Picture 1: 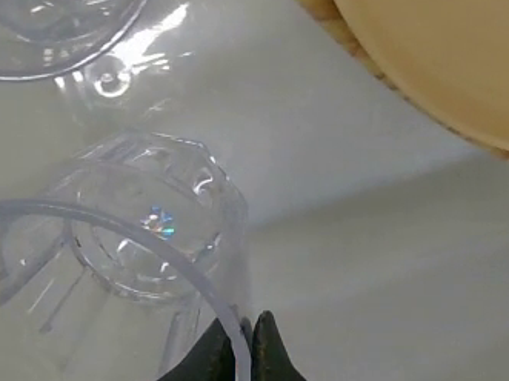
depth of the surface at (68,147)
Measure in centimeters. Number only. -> 25.9
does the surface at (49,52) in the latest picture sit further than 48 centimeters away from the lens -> Nope.
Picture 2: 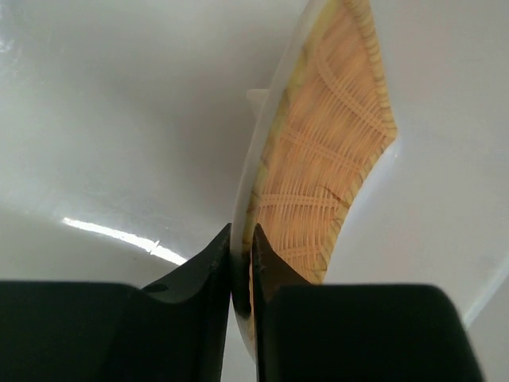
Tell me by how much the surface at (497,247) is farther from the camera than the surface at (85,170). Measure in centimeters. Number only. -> 6.1
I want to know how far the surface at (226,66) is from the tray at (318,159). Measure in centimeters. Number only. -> 8.1
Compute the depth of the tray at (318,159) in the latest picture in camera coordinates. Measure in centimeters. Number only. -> 18.9
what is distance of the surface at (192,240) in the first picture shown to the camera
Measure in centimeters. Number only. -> 26.5
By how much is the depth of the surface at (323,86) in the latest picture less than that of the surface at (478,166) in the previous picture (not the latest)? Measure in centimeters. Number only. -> 10.8
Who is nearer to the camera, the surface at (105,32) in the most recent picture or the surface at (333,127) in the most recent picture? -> surface at (105,32) in the most recent picture
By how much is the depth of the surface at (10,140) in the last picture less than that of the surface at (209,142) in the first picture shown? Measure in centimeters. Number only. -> 11.2
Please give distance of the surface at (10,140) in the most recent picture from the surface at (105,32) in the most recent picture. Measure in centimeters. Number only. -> 7.0
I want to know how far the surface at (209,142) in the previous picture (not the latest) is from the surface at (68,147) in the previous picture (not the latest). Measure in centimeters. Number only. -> 5.9
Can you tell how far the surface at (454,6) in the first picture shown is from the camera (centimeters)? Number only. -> 21.2
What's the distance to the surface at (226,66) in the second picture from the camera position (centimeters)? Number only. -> 19.2
